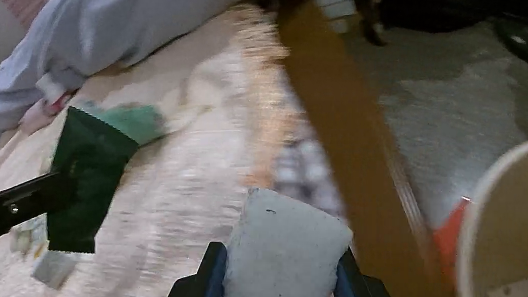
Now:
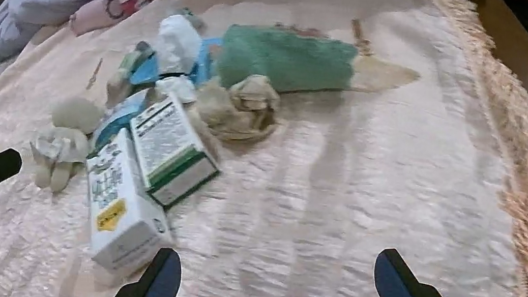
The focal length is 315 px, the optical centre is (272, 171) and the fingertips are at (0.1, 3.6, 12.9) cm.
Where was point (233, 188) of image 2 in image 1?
[107, 219]
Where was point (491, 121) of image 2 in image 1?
[249, 120]
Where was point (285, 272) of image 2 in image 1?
[121, 260]
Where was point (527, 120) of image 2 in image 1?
[268, 108]
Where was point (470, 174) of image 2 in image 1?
[223, 166]
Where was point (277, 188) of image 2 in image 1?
[123, 211]
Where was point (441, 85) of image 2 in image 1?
[225, 107]
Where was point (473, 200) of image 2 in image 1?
[220, 184]
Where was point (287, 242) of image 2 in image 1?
[124, 243]
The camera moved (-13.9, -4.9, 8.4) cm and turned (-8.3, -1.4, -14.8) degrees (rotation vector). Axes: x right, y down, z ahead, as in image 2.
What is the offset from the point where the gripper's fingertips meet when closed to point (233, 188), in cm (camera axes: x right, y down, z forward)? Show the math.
Same point in image 1: (107, 219)
Lens distortion: too large to triangulate
Depth by eye ≈ 20.9 cm
Right of the camera = (x - centre x) × depth / focal length = (233 - 272) × 20.9 / 315 = -2.6 cm
Down from the camera = (y - centre y) × depth / focal length = (188 - 171) × 20.9 / 315 = 1.1 cm
Offset = (right, down, depth) - fingertips = (-2.6, 1.1, 20.9) - (0.1, 3.6, 12.9) = (-2.7, -2.5, 8.0) cm
Would the fingertips close on that exact spot? no
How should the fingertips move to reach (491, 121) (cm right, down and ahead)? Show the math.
Same point in image 1: (249, 120)
Lens distortion: too large to triangulate
Depth by eye ≈ 16.8 cm
Right of the camera ≈ 14.3 cm
Down from the camera ≈ -3.3 cm
Offset = (right, down, depth) - fingertips = (14.3, -3.3, 16.8) - (0.1, 3.6, 12.9) = (14.2, -6.9, 3.9) cm
Would the fingertips close on that exact spot? no
